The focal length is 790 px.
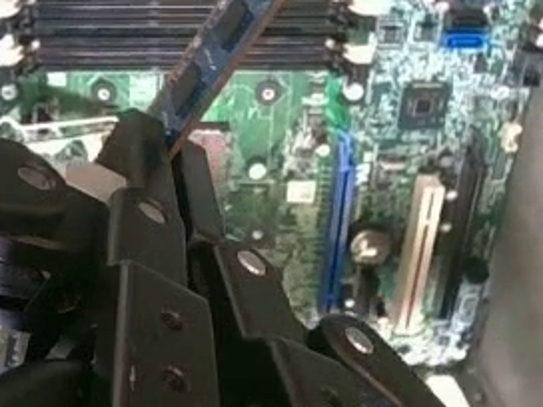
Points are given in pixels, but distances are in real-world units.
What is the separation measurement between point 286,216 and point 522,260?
113mm

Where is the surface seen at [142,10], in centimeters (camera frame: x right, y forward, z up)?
(-5.5, 33.1, 8.2)

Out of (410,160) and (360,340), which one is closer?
(360,340)

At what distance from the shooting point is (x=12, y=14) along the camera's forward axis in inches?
12.38

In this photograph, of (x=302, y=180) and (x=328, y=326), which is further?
(x=302, y=180)

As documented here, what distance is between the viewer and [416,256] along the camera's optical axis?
16.00 inches

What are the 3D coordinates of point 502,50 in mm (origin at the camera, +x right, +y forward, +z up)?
(101, 372, 68)

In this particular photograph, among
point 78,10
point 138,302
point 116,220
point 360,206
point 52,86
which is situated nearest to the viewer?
point 138,302

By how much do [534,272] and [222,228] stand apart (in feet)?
0.950

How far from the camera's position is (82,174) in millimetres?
129

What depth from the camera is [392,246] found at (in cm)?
41.6

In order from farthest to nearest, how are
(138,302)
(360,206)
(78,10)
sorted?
(360,206)
(78,10)
(138,302)

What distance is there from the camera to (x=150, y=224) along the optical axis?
119 mm

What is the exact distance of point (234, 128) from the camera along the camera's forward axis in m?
0.372

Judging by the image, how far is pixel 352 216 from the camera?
40.4 centimetres

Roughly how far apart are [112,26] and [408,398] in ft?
0.845

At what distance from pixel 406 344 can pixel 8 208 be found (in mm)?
374

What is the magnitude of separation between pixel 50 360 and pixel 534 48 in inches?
12.73

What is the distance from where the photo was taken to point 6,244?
0.342ft

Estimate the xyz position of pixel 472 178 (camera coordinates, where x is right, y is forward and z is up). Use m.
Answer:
(0.093, 0.396, 0.012)

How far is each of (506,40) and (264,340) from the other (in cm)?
30.2

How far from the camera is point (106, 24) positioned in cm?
33.2
